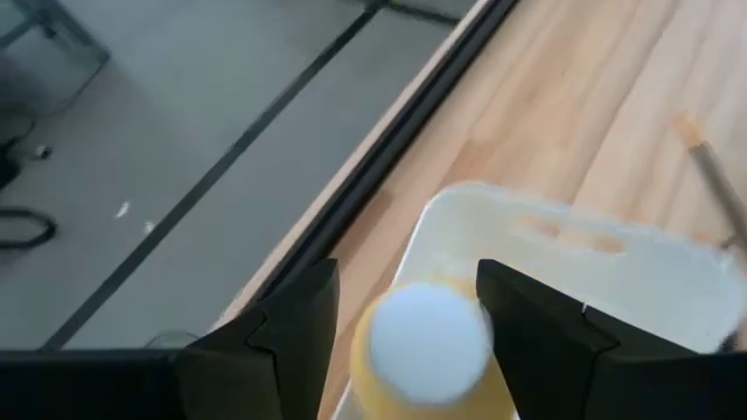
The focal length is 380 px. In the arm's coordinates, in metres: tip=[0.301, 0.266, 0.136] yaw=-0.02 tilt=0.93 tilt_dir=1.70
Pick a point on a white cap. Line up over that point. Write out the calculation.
White cap: pixel (426, 338)
Where the gripper would land: (442, 370)
Error right in the picture ≈ 0.003 m
Error up in the picture ≈ -0.021 m (as if seen from straight overhead; perspective puts the point's pixel above the landing spot)
Picture right, in the arm's axes = (cos(yaw), sin(yaw)) = (cos(-0.02), sin(-0.02)) = (1.000, -0.020)
Picture up, in the arm's axes = (-sin(yaw), cos(yaw)) = (0.020, 1.000)
Move = error right × picture right + error up × picture up = 0.003 × (1.000, -0.020) + (-0.021) × (0.020, 1.000) = (0.003, -0.021) m
Goal = tip + move = (0.301, 0.266) + (0.003, -0.021) = (0.304, 0.245) m
Length of the move = √(0.003² + (-0.021)²) = 0.021 m
Lined up before moving (within 0.02 m)? 0.021 ≥ 0.02, so no
